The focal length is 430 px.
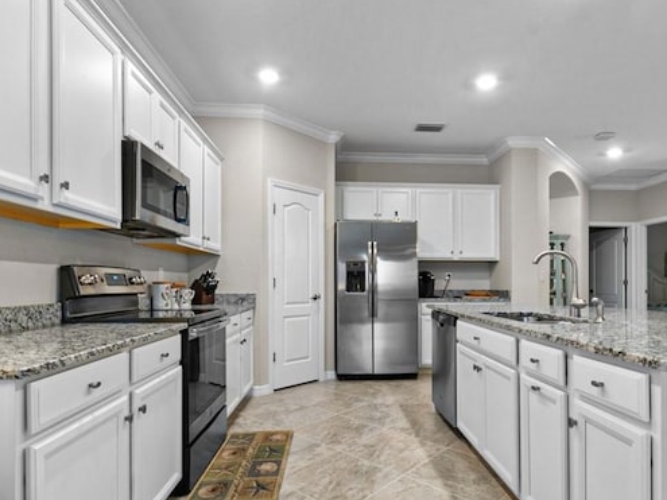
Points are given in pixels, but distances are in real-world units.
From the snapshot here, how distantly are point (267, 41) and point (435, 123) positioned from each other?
221 centimetres

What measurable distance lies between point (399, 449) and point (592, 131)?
4.05 meters

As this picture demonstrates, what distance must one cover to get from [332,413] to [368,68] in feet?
9.04

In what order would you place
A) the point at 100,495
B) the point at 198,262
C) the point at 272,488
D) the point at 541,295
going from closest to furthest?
the point at 100,495 → the point at 272,488 → the point at 198,262 → the point at 541,295

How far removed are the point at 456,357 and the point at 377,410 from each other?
0.98 meters

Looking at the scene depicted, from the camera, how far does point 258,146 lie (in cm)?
408

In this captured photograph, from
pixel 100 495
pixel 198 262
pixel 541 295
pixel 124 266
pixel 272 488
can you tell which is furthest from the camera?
pixel 541 295

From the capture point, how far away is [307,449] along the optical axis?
2.69 metres

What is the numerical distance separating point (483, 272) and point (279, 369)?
3.10 m

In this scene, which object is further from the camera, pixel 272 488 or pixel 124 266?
pixel 124 266

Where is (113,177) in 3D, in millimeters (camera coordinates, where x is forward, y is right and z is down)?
(2045, -1043, -344)

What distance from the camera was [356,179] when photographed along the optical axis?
5644 mm

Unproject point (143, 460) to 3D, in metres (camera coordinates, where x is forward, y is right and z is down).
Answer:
(1.67, -0.75, 0.84)

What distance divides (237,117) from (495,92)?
236 centimetres

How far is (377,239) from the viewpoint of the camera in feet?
15.0

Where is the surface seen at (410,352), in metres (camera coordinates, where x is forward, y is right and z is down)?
(4.60, 0.84, 1.12)

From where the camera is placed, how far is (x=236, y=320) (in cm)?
330

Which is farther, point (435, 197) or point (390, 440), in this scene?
point (435, 197)

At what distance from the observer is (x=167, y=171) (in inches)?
99.4

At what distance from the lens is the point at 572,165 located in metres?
5.81

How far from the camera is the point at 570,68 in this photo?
332cm

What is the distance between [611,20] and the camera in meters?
2.71

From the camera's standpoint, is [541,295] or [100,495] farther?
[541,295]
